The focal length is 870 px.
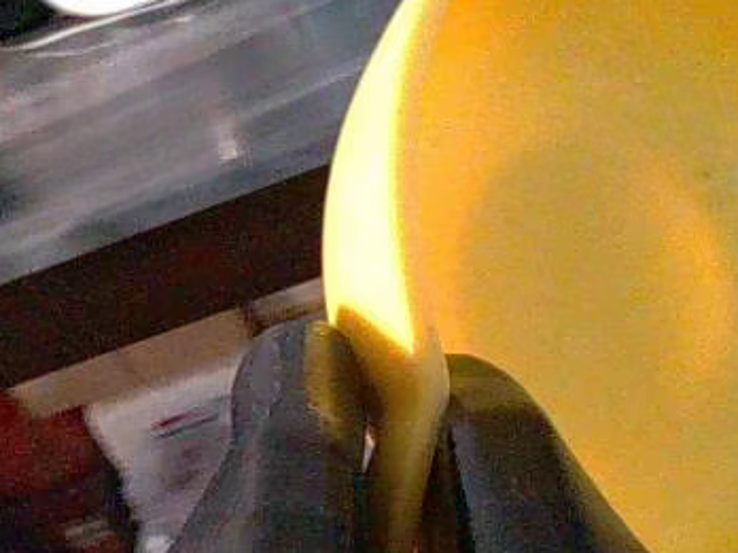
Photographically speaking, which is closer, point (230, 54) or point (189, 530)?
point (189, 530)

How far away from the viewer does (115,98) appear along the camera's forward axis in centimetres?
59.5

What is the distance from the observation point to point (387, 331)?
0.085 m

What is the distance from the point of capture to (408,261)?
0.083 meters

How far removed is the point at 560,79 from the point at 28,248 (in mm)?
347

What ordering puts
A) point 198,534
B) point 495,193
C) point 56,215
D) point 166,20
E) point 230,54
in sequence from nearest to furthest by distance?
point 198,534 < point 495,193 < point 56,215 < point 230,54 < point 166,20

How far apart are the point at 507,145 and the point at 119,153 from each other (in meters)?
0.390

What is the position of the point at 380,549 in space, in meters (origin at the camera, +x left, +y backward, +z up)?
(-0.001, -0.079, -0.025)

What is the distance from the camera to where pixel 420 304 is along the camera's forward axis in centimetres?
8.2

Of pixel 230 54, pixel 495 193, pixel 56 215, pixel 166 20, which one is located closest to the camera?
pixel 495 193

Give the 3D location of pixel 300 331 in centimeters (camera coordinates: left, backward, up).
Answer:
(0.7, -8.6, -0.6)

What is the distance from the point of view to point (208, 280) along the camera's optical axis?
483 millimetres

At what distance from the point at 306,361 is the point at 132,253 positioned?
38.6 cm

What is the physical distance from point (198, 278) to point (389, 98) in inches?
15.93

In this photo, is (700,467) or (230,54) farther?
(230,54)

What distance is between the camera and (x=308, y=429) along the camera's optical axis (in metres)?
0.072

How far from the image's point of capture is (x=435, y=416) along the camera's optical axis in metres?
0.080

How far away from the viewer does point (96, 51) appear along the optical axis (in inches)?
29.05

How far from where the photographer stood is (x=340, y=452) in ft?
0.231

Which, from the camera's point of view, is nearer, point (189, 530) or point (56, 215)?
point (189, 530)

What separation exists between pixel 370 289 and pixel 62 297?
0.413 m

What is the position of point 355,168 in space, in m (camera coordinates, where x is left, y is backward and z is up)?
(0.002, -0.093, 0.012)

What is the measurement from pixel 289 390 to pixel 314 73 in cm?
45.3
